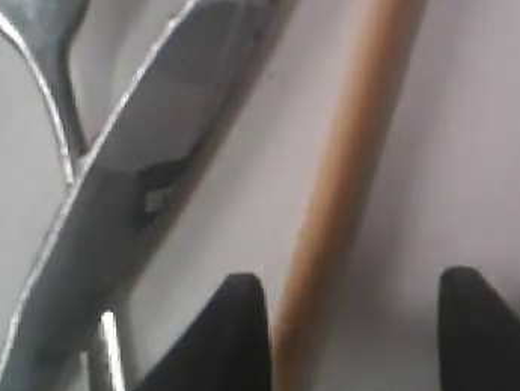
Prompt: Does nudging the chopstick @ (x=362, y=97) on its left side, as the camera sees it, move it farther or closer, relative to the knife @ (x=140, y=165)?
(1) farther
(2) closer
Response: 1

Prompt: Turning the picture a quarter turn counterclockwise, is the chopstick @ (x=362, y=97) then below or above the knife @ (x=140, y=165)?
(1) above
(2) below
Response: 1

